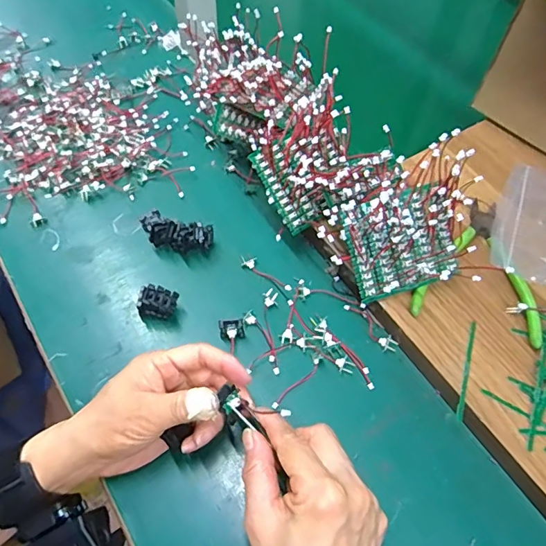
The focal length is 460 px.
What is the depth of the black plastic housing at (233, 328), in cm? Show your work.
Edges: (219, 330), (244, 330)
Physical size ≈ 2.1 cm
Apparent size = 244 − 219 = 25 px
Depth = focal length × physical size ÷ apparent size = 460 × 2.1 ÷ 25 = 38.6 cm
